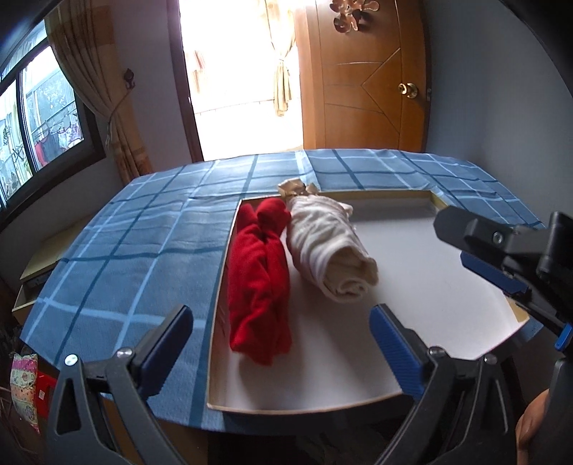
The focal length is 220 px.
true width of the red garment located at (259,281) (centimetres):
4
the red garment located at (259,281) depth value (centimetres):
14
